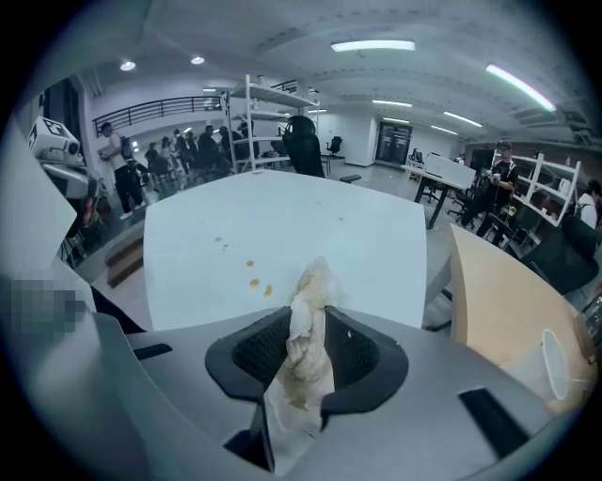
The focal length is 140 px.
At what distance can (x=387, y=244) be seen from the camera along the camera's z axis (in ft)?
0.67

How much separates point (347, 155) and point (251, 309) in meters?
6.60

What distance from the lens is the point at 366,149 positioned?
4.87 meters

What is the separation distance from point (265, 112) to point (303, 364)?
107.77 inches

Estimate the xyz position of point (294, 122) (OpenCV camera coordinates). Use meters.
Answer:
(-0.088, -0.868, 0.877)

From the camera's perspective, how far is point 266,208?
1.017 feet

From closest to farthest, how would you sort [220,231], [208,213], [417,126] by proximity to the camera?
[220,231]
[208,213]
[417,126]

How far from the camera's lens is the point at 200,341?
9.9 cm

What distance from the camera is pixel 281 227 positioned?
0.24 m

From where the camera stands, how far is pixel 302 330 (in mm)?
95

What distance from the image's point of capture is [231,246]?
20.1cm

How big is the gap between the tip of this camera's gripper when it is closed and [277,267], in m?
0.07

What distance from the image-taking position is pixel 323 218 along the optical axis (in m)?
0.27

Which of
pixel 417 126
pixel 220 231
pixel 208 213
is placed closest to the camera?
pixel 220 231

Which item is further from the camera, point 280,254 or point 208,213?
point 208,213

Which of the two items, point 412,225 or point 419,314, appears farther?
point 412,225

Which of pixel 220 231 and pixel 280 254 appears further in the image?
pixel 220 231

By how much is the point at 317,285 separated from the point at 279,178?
1.742 feet

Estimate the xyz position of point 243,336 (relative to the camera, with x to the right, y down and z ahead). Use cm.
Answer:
(-3.3, 5.0, 6.1)

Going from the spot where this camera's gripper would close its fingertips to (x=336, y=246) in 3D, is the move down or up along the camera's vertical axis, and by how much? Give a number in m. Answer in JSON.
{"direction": "up", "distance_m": 0.043}

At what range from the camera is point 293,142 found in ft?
3.19

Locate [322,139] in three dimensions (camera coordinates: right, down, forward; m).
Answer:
(0.662, -4.303, 5.353)

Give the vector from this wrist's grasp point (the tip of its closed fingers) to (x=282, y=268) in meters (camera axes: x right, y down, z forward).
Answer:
(-0.022, -0.018, 0.063)

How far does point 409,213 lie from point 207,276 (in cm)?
41.9

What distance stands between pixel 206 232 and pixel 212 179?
348.1 centimetres

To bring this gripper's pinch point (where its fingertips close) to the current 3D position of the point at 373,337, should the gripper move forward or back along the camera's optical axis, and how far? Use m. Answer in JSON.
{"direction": "back", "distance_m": 0.047}

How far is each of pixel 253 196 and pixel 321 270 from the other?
0.33 metres
